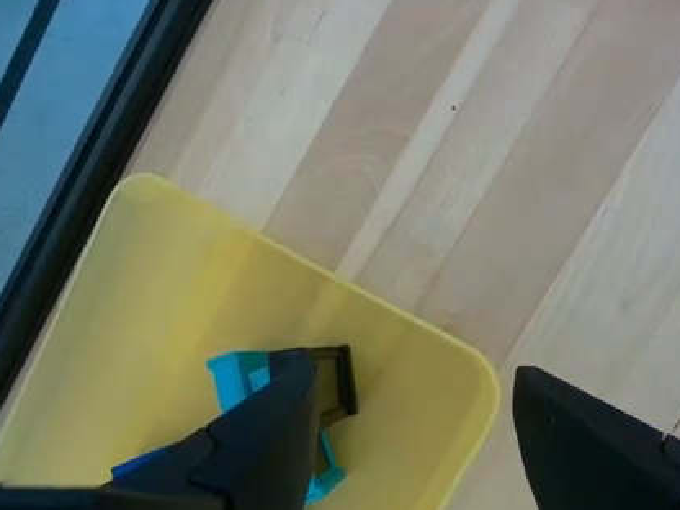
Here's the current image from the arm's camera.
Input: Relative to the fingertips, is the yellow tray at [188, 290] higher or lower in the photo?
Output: Higher
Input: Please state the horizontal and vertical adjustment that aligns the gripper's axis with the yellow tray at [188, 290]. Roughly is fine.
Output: Left by 11cm, then down by 4cm
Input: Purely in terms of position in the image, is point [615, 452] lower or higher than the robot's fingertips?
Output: Lower
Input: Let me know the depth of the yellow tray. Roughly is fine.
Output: 29cm
